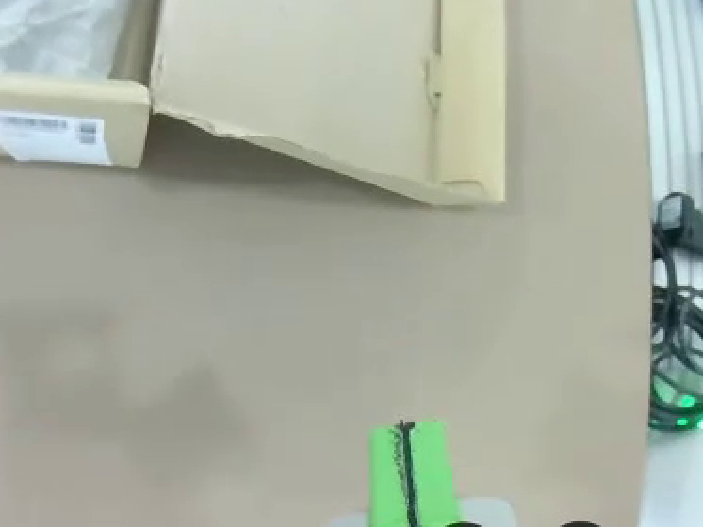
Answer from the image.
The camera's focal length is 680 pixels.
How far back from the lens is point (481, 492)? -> 403 mm
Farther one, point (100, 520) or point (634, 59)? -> Point (634, 59)
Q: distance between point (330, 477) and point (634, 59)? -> 371 mm
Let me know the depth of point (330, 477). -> 371 mm
